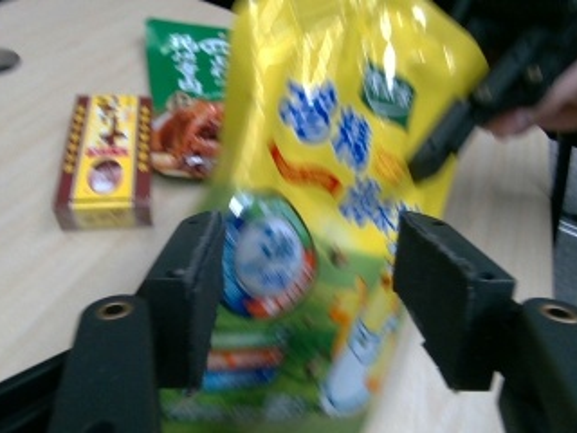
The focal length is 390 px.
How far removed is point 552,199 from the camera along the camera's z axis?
1.191 ft

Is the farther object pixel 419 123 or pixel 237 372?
pixel 419 123

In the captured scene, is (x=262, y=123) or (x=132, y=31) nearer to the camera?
(x=262, y=123)

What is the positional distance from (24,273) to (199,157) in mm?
143

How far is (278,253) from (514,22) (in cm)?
16.9

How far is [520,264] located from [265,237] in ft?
0.817

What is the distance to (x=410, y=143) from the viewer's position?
0.580ft

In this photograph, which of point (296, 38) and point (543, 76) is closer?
point (296, 38)

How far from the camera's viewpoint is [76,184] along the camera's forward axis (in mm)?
251

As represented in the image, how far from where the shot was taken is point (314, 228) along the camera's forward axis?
5.95 inches

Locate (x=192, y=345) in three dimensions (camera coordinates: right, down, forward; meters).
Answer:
(-0.018, 0.024, 0.072)

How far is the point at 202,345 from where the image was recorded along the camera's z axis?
0.258 ft

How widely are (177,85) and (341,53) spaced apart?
24.4 cm

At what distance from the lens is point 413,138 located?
17.8cm

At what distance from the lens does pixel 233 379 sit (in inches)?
5.72

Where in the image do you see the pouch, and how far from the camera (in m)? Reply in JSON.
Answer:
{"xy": [345, 136], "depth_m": 0.159}

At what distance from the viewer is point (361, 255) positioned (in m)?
0.159

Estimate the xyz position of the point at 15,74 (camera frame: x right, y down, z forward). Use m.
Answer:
(-0.250, -0.130, 0.348)
